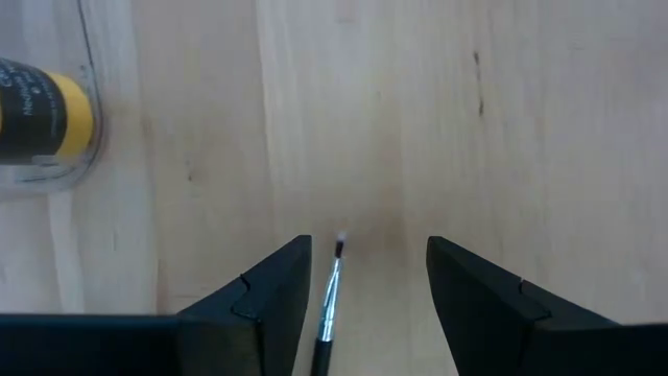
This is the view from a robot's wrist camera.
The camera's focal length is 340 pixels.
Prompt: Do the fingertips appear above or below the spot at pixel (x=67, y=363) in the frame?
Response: above

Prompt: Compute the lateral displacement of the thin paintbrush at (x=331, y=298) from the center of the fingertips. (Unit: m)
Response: left 0.012 metres

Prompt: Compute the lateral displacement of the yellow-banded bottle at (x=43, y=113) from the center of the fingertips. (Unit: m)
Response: left 0.103 metres

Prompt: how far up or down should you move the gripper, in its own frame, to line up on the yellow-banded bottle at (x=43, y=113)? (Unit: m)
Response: up 0.042 metres

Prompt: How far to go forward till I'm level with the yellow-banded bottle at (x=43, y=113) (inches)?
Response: around 0.4 inches

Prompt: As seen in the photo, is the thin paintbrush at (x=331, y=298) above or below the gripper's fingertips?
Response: below

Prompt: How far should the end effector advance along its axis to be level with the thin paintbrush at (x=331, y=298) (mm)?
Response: around 6 millimetres

